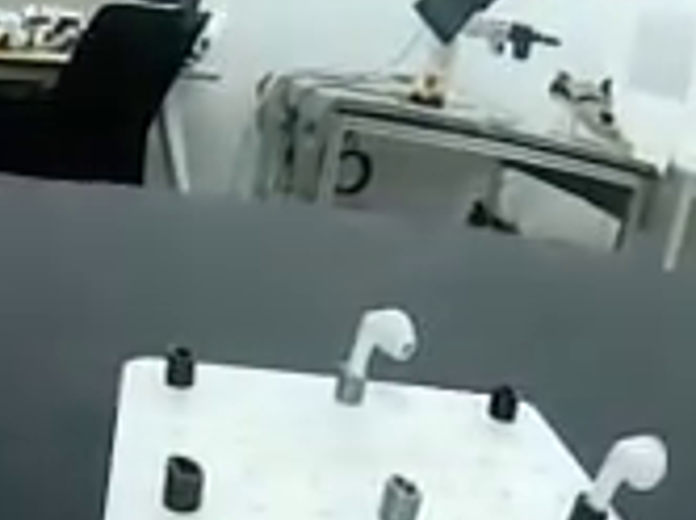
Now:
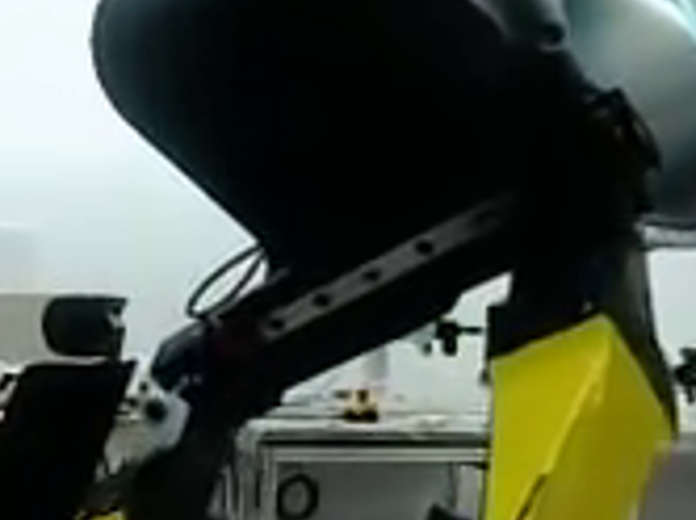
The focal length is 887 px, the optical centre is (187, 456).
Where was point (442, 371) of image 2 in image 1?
[510, 73]
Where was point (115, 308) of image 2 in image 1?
out of view
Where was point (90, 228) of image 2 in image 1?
out of view
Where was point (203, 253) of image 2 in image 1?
out of view
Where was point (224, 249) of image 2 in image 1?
out of view
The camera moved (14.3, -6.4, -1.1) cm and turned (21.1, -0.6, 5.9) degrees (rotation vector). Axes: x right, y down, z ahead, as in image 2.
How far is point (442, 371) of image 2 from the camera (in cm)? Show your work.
Match in image 1: (510, 73)
Lens distortion: too large to triangulate
Depth by eye ≈ 281.6 cm
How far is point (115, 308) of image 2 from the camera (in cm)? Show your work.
Match in image 1: out of view, so can't triangulate
Depth by eye ≈ 208.9 cm
